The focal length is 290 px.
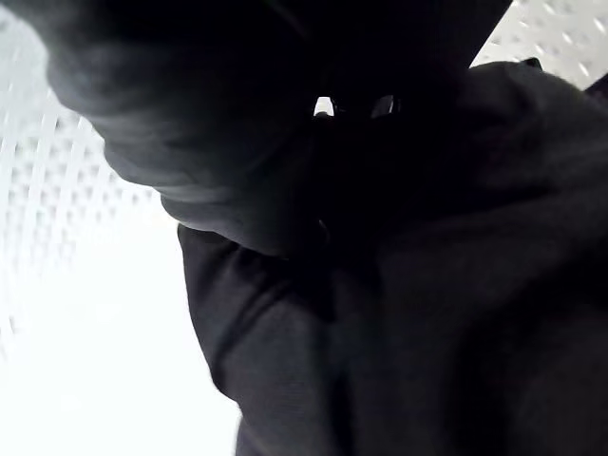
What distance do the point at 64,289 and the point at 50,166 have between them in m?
0.083

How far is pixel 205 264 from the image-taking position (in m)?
0.083

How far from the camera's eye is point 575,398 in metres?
0.045

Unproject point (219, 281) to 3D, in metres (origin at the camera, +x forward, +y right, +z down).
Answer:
(0.080, -0.021, 0.012)

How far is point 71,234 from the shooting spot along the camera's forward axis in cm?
17.9

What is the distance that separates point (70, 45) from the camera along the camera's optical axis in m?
0.041

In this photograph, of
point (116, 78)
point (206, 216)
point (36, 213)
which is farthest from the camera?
point (36, 213)

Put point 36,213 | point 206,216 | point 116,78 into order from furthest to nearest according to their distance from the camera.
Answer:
point 36,213, point 206,216, point 116,78

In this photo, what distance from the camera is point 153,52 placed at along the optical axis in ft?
0.142

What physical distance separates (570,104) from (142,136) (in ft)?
0.352

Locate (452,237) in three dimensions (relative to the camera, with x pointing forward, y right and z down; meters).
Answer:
(0.067, 0.037, 0.000)

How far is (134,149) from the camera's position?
0.187 feet

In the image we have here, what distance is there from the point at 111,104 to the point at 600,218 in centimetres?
10.1

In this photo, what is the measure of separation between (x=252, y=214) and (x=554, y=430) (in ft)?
0.225

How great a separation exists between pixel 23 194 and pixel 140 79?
17.3cm

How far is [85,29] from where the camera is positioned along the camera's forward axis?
0.039m

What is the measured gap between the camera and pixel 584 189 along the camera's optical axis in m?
0.066

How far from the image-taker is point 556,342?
0.051 meters

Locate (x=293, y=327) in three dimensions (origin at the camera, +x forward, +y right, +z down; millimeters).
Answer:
(71, -1, 22)

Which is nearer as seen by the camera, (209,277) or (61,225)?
(209,277)

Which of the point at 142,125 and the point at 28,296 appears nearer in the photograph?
the point at 142,125

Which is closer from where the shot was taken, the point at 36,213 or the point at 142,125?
the point at 142,125
